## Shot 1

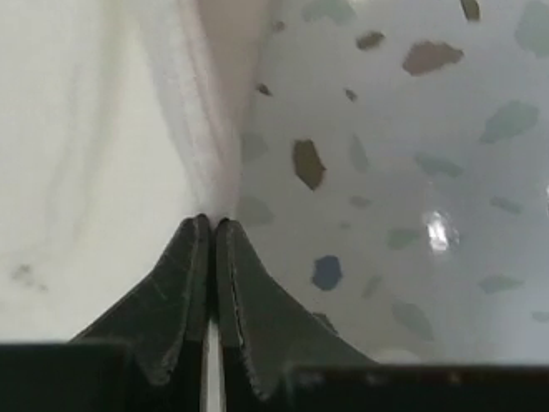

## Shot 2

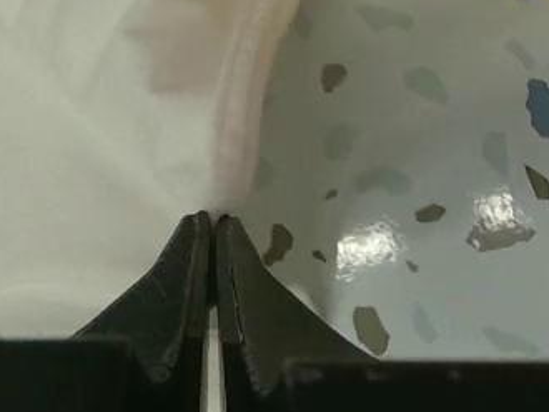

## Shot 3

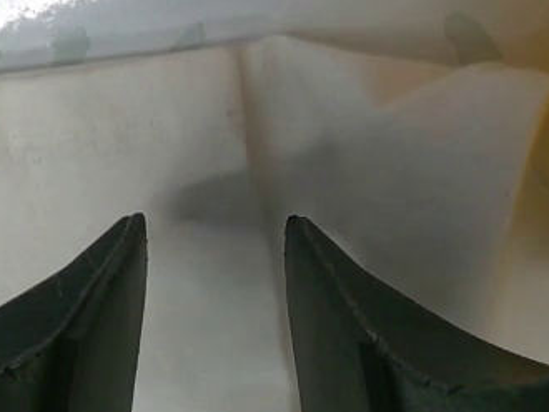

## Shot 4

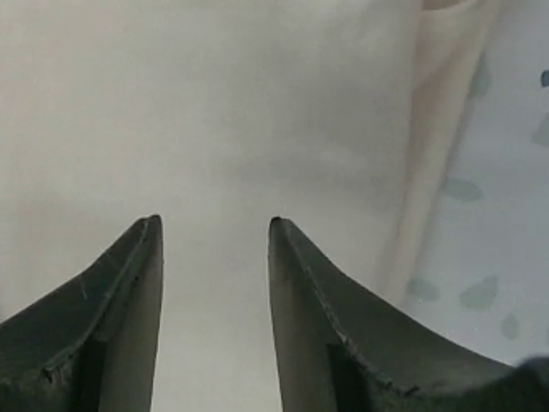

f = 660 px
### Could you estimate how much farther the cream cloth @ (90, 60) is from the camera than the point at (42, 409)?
15.5 centimeters more distance.

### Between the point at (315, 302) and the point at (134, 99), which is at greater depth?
The point at (134, 99) is the more distant one.

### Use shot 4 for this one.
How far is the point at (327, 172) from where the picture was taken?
That's 20.0 centimeters.

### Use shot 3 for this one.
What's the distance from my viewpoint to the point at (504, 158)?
About 13.0 centimeters.

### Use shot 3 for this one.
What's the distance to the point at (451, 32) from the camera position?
That's 14.2 centimeters.

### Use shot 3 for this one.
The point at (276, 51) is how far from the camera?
Close to 14.8 centimeters.

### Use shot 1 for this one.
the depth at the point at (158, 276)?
Roughly 10.5 centimeters from the viewpoint.

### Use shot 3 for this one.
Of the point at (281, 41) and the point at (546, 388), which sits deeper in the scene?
The point at (281, 41) is farther.

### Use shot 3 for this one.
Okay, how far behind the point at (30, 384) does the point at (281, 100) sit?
Around 9.2 centimeters deeper.

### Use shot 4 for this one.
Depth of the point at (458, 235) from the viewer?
It's about 19.7 centimeters away.

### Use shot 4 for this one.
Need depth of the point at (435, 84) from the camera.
That's 18.0 centimeters.

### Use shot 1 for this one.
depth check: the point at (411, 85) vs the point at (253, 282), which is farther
Farther: the point at (411, 85)

